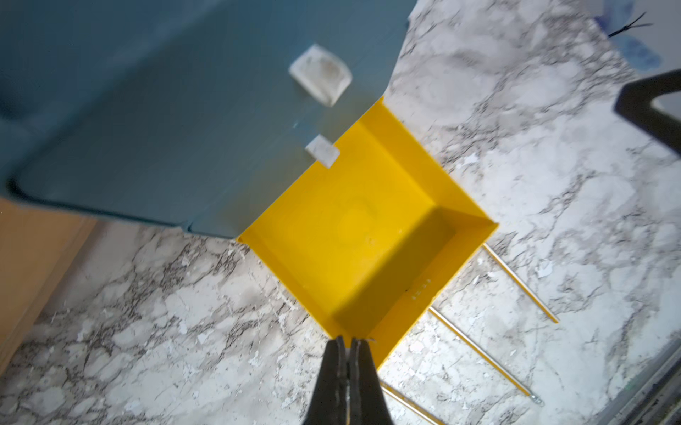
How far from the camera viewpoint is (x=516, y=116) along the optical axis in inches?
12.62

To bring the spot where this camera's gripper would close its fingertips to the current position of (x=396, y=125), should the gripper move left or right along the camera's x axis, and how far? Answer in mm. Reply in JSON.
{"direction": "right", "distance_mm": 54}

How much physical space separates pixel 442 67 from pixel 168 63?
0.352 m

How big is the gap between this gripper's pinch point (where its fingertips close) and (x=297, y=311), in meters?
0.186

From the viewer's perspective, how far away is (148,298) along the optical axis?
0.846ft

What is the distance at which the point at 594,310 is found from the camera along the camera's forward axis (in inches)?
11.47

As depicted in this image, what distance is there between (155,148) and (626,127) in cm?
52.7

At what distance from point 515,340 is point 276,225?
0.306 m

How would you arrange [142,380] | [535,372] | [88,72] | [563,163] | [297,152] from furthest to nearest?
[563,163] → [535,372] → [142,380] → [297,152] → [88,72]

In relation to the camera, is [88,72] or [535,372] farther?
[535,372]

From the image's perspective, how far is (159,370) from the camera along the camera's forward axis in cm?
25.0

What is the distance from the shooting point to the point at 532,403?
27.2cm

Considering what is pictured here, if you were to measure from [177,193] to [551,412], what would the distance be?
41.4 centimetres

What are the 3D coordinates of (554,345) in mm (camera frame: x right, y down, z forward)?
(249, 143, 282)

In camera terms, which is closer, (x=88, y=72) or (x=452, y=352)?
(x=88, y=72)

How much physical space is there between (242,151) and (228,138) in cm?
1.5

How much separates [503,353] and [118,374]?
42.0 cm

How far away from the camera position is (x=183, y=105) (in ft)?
0.240

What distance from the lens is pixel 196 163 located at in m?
0.096

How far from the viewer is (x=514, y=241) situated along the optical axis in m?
0.296

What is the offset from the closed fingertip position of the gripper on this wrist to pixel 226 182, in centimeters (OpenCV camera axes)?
(-6.1, -6.7, 3.0)

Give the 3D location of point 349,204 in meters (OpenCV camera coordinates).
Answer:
(0.008, -0.013, 0.283)

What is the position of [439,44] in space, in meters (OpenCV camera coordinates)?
(0.132, -0.222, 0.328)

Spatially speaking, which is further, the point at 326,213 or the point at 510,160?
the point at 510,160

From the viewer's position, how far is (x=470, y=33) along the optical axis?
0.333 meters

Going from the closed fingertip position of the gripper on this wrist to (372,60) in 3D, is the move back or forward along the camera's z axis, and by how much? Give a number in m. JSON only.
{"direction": "forward", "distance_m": 0.057}

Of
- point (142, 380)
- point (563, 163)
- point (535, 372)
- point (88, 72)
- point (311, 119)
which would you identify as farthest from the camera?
point (563, 163)
